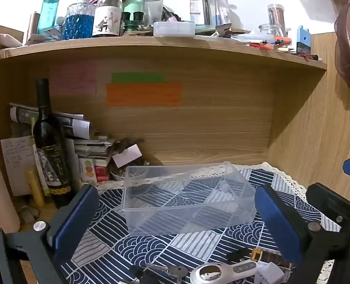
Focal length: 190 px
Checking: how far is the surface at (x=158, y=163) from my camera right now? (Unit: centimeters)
Approx. 56 cm
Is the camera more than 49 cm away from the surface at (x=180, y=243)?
No
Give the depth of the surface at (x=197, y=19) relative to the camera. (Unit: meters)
Approx. 0.40 m
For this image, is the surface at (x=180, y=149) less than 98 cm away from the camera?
Yes
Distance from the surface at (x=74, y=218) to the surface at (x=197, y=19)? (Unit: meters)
Approx. 0.49 m
